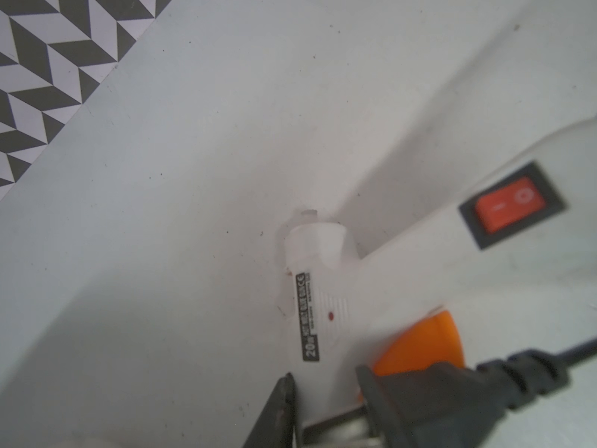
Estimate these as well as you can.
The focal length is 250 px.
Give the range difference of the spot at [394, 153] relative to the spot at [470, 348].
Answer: about 0.03 m
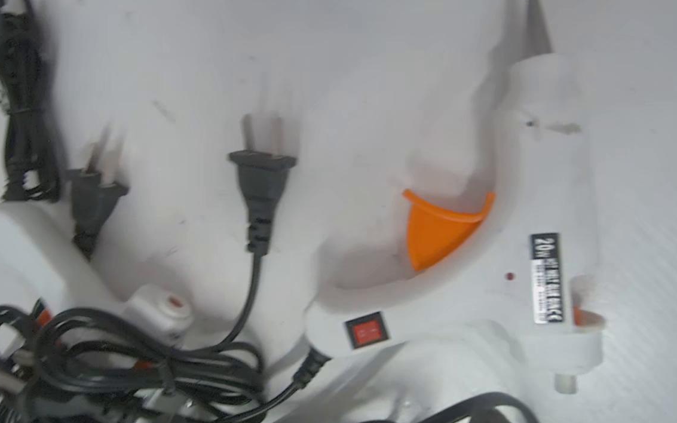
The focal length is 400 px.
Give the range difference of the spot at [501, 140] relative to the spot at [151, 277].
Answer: about -0.04 m
